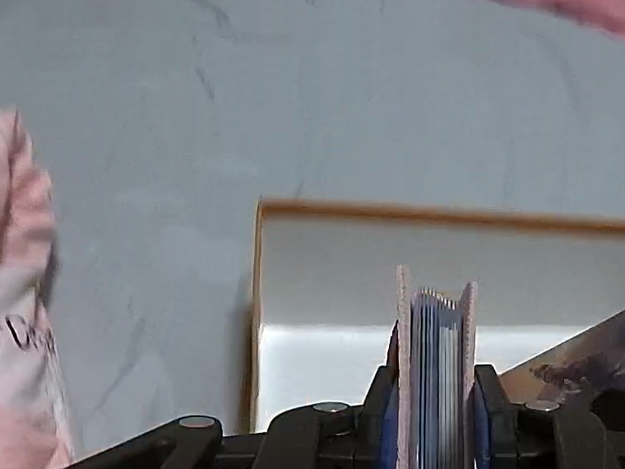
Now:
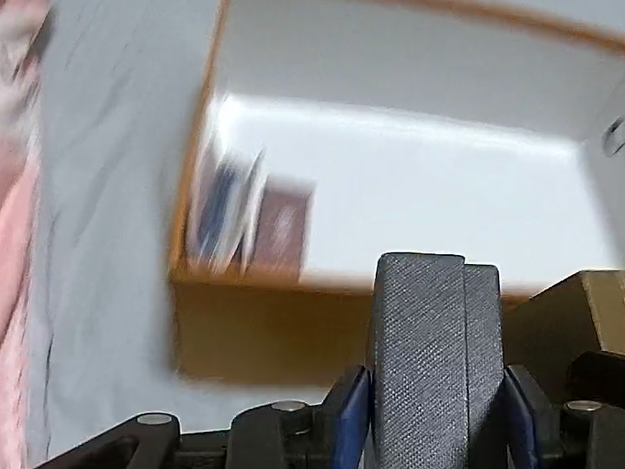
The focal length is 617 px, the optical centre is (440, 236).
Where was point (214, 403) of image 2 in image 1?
out of view
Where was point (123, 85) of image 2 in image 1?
[144, 327]
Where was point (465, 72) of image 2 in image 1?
[503, 283]
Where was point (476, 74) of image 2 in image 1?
[514, 283]
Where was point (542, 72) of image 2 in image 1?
[581, 269]
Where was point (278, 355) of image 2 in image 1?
out of view
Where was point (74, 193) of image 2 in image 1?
hidden
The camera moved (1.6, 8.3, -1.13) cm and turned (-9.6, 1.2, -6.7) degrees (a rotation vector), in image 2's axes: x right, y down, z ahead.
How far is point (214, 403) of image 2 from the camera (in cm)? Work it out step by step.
Match in image 1: out of view, so can't triangulate
Depth by eye ~ 30.1 cm
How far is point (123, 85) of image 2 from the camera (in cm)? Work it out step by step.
Match in image 1: (144, 327)
Lens distortion: too large to triangulate
Depth by eye ~ 39.8 cm
